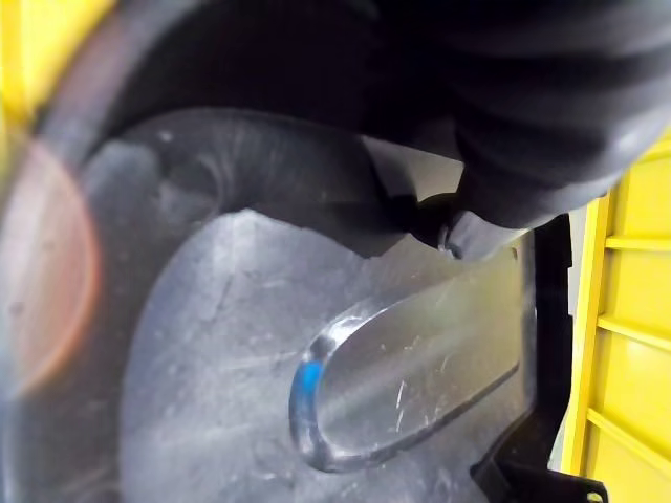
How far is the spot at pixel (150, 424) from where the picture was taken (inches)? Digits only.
2.8
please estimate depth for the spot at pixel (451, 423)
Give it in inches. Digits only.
5.9
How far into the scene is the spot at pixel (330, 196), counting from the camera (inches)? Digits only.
3.8
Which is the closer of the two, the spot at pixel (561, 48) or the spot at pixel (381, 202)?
spot at pixel (561, 48)
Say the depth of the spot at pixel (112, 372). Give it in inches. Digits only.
2.6
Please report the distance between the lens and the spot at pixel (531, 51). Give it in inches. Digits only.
2.0
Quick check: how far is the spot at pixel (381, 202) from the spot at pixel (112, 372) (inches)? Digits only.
3.3
